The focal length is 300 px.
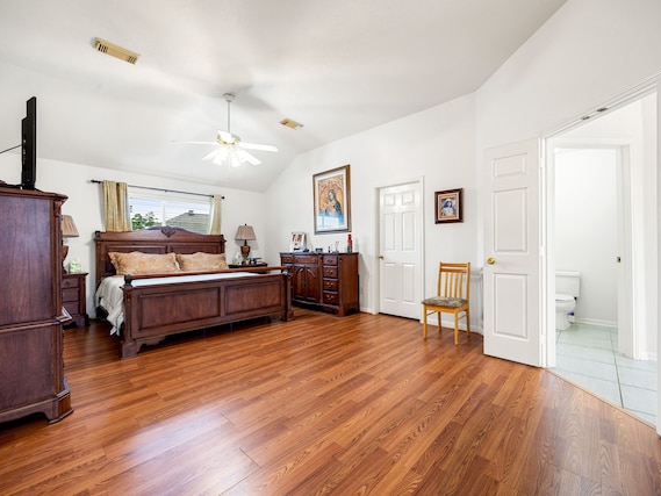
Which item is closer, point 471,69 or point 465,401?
point 465,401

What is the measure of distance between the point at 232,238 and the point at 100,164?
253 centimetres

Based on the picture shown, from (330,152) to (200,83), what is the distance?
243 centimetres

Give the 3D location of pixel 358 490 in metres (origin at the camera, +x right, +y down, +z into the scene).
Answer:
(0.12, 1.06, 1.30)

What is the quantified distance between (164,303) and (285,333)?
141 cm

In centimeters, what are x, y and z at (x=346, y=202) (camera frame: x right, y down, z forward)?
(28, -77, 505)

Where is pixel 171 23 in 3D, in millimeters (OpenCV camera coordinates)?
(-1341, -1891, 2519)

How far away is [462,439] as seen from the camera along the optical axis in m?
1.65

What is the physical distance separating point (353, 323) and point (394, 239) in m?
1.40

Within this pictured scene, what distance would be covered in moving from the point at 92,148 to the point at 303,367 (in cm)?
452

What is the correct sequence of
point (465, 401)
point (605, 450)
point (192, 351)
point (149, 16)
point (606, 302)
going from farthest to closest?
point (606, 302) > point (192, 351) > point (149, 16) > point (465, 401) > point (605, 450)

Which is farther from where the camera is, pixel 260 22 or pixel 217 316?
pixel 217 316

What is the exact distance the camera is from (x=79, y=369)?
264cm

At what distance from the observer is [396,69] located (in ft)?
10.5

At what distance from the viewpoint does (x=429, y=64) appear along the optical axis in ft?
10.2

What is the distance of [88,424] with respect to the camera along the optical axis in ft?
6.01

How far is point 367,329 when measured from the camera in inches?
153

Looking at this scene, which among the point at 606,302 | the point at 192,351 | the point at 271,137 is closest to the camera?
the point at 192,351

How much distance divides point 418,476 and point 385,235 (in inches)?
140

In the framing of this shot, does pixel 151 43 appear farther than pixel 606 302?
No

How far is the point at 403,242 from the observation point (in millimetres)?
4430

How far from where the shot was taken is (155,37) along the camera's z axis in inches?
106

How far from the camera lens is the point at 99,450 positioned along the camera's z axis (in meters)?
1.59
